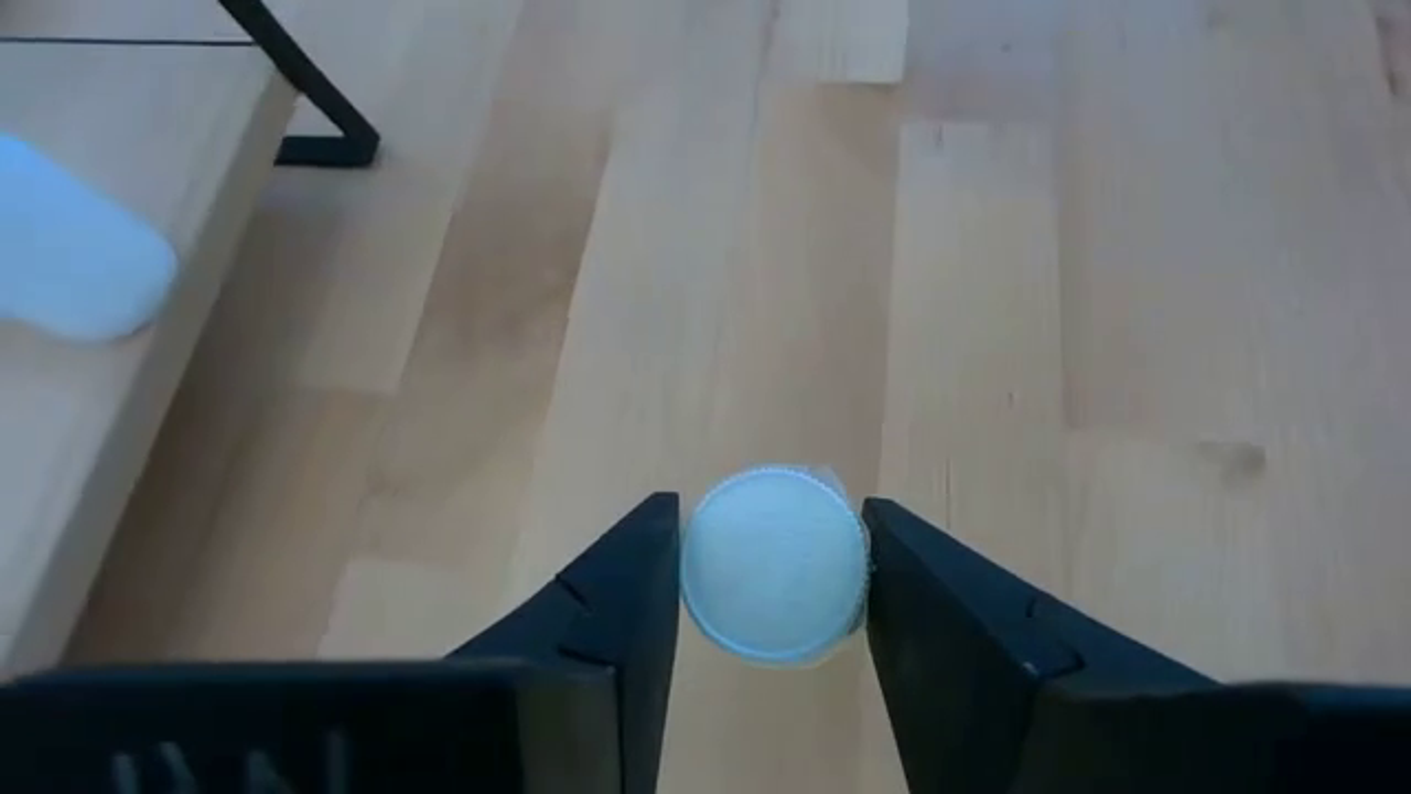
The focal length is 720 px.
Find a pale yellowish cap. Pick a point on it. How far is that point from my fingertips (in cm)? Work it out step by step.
Where the fingertips would meet: at (778, 528), depth ≈ 11.0 cm
Pale yellowish cap: at (770, 561), depth ≈ 9.9 cm
Ahead = object depth - fingertip depth = 9.9 - 11.0 = -1.1 cm
Right of the fingertips ≈ -0.2 cm
Down from the fingertips ≈ 0.3 cm
Straight-line distance = √(ahead² + right² + down²) = √((-1.1)² + (-0.2)² + 0.3²) = 1.2 cm
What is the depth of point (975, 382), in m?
0.192
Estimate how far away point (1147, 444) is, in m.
0.181
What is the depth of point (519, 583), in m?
0.187
